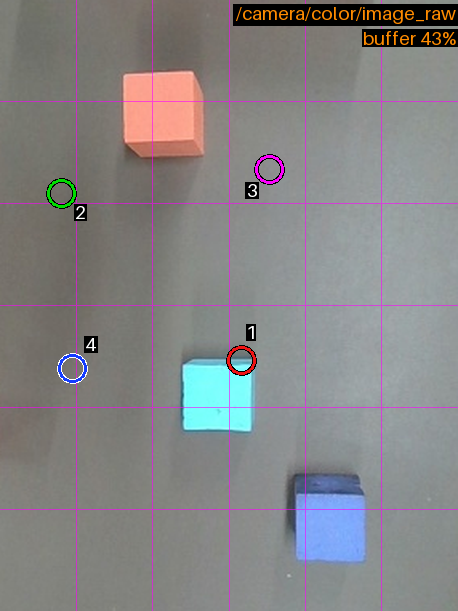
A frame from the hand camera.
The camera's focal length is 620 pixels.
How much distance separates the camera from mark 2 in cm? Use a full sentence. The camera is separated from mark 2 by 61.1 centimetres.
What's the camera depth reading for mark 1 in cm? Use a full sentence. The distance between the lens and mark 1 is 56.1 centimetres.
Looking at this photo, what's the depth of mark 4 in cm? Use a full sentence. In camera coordinates, mark 4 has a depth of 61.2 centimetres.
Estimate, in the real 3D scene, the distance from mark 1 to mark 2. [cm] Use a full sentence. Mark 2 lies at a distance from mark 1 of about 24.3 centimetres.
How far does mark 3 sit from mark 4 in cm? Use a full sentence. The distance of mark 4 from mark 3 is about 27.3 centimetres.
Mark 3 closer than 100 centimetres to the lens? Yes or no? Yes
